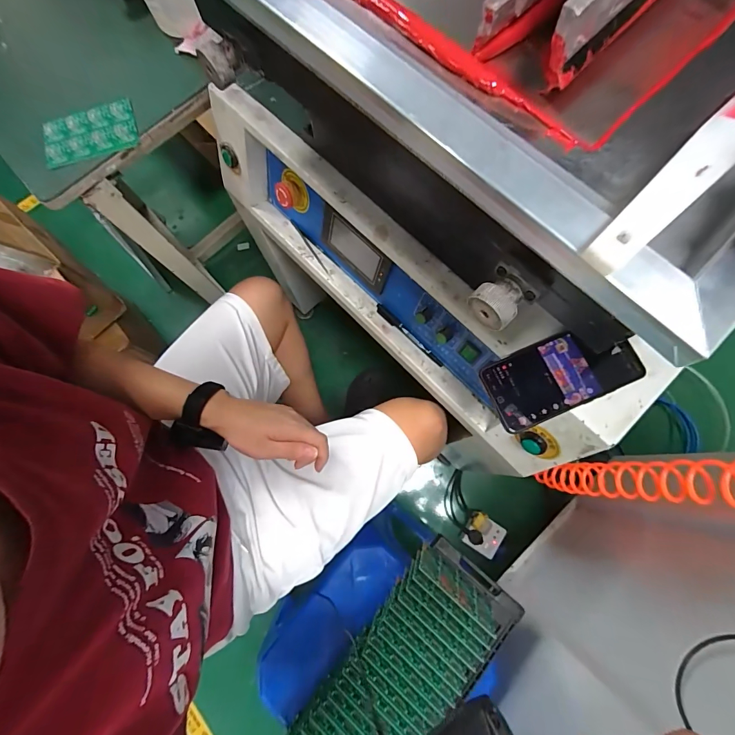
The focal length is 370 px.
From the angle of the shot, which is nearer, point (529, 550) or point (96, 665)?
point (96, 665)

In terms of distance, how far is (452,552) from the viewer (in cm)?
57.8

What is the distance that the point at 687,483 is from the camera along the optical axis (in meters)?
0.58

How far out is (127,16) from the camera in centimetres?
58.5

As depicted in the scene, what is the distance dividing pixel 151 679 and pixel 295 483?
309 mm

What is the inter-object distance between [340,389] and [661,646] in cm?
83.8

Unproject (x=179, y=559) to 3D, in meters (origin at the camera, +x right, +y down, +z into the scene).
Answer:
(-0.159, 0.163, 0.311)

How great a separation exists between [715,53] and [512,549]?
39.45 inches

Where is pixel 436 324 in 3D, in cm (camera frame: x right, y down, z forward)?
(9.9, -6.2, 53.1)

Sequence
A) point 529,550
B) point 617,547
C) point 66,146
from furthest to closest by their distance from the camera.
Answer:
point 529,550, point 617,547, point 66,146

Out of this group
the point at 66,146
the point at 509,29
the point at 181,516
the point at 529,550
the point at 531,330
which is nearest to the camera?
the point at 509,29

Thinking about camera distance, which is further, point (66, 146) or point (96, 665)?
point (66, 146)

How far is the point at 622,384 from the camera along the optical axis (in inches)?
15.36

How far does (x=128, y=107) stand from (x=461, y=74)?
527 mm

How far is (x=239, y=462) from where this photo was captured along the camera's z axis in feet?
1.75

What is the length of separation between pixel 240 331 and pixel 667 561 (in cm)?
85.8

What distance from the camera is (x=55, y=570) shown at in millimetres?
193

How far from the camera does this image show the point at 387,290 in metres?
0.56

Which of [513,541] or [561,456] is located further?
[513,541]

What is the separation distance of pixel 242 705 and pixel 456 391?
0.97 metres

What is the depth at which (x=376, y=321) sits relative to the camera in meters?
0.58

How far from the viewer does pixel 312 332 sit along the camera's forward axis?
45.79 inches

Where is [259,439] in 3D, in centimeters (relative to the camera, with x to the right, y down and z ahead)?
(-12.7, 8.5, 43.4)
